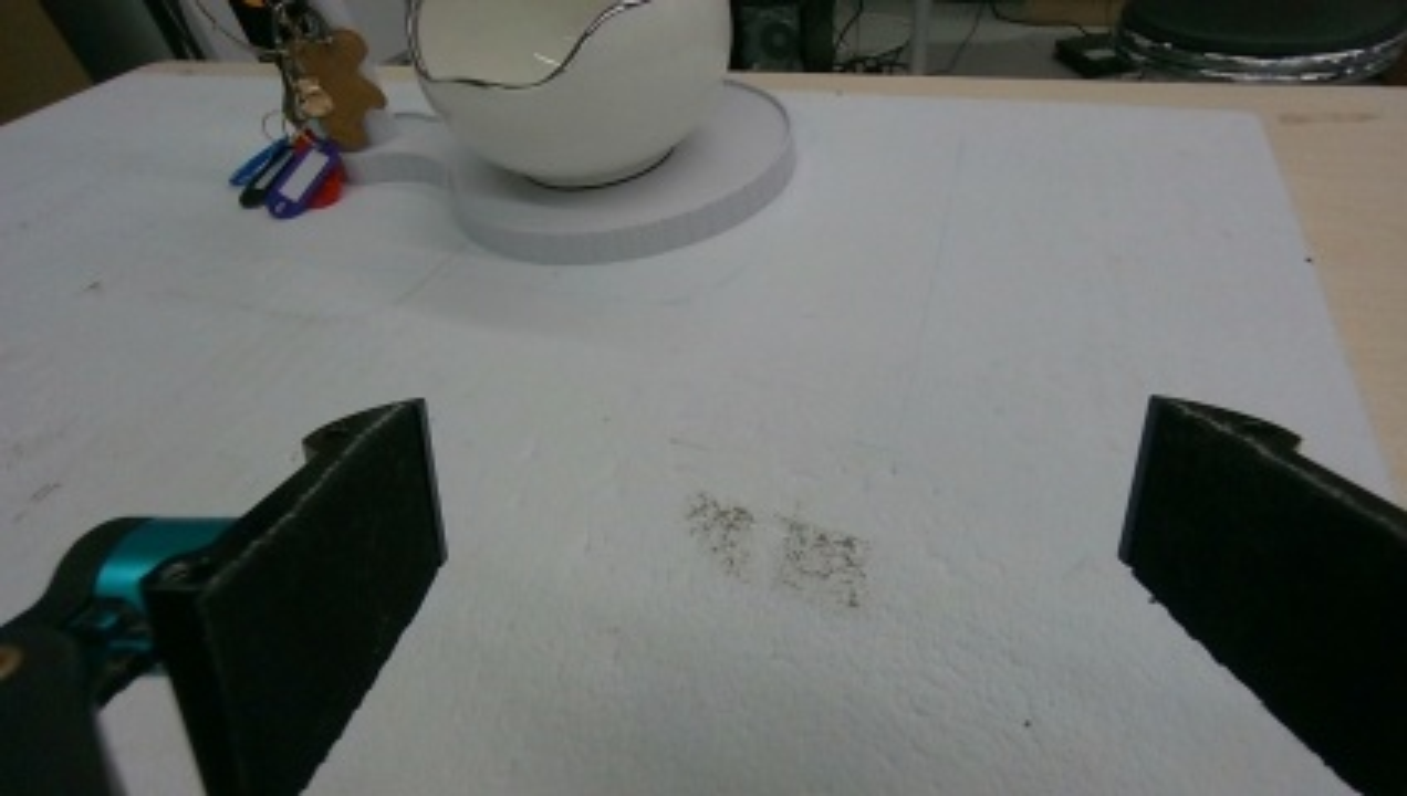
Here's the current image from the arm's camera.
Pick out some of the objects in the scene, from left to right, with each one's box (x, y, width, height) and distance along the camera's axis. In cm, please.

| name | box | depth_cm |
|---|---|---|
| blue key tag | [265, 139, 73, 80] | 36.3 |
| brown bear keychain | [295, 30, 93, 123] | 35.1 |
| red key tag | [309, 163, 36, 46] | 36.7 |
| round white board | [345, 83, 451, 182] | 32.6 |
| white ceramic bowl | [408, 0, 322, 186] | 26.1 |

